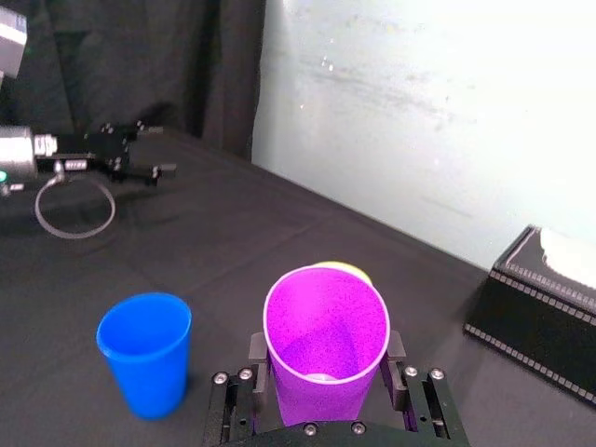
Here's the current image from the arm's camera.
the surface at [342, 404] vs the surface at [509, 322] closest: the surface at [342, 404]
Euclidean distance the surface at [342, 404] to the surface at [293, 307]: 5.1 centimetres
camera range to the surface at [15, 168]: 39.4 centimetres
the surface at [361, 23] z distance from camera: 79.8 centimetres
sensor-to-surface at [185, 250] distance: 48.8 centimetres
